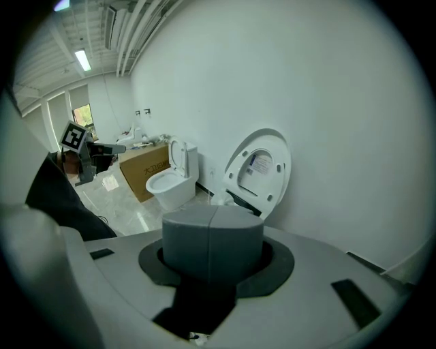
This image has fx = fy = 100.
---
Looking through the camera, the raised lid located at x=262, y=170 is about 66.0 centimeters away.
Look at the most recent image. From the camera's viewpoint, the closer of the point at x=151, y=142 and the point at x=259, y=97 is the point at x=259, y=97.
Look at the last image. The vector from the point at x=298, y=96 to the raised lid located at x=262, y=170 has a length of 50.3 centimeters.
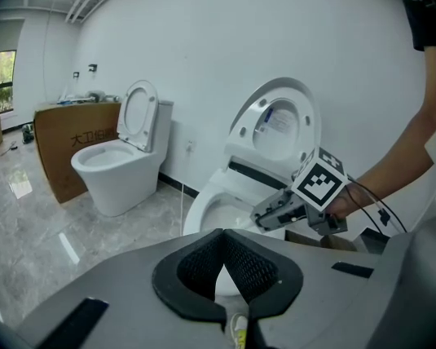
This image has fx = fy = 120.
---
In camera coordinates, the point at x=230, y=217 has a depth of 63.9 centimeters.
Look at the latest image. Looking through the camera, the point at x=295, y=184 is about 17.5 centimeters away.
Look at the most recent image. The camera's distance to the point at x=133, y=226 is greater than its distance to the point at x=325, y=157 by 51.6 centimeters.
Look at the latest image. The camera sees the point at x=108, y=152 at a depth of 69.8 centimeters.
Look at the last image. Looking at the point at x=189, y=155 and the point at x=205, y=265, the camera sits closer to the point at x=205, y=265.
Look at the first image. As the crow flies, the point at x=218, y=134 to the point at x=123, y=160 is 104.3 centimeters.
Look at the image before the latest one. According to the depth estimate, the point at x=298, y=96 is 40.0 centimeters from the camera.
